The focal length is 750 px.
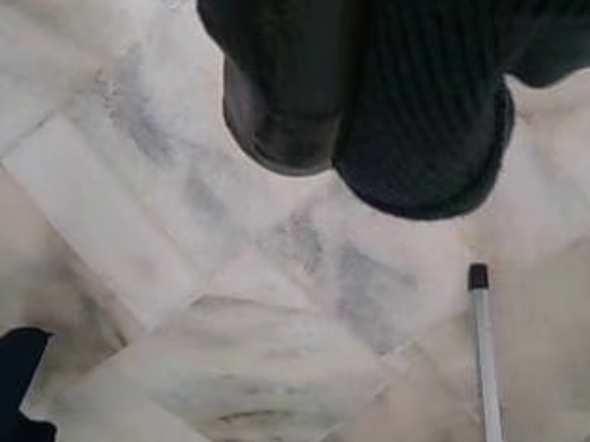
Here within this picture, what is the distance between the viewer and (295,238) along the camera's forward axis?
3.094ft

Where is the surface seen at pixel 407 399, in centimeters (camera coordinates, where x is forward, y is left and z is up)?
(109.1, -16.3, -25.9)

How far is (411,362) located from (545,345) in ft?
0.609

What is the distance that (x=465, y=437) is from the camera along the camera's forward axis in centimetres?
113.1

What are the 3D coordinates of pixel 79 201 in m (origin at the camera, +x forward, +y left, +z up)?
(0.926, 0.265, 0.024)

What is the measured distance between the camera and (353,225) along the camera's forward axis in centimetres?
92.9

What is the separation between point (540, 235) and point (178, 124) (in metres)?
0.461

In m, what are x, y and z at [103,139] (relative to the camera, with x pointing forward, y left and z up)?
(0.879, 0.224, 0.096)

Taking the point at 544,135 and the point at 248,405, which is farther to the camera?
the point at 248,405

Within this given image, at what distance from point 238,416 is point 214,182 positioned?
40.7cm

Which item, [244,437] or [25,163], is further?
[244,437]

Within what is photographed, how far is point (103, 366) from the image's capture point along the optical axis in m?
1.083

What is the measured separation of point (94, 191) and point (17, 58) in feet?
0.592

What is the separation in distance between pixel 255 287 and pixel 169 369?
202mm

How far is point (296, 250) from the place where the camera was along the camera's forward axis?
952 millimetres

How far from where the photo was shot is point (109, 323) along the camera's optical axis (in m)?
1.035

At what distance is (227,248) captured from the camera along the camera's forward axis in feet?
3.135

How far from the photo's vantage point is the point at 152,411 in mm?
1133

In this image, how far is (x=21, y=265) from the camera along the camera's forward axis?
98.7cm

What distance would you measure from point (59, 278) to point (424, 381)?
0.523 metres

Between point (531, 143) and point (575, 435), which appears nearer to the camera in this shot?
point (531, 143)
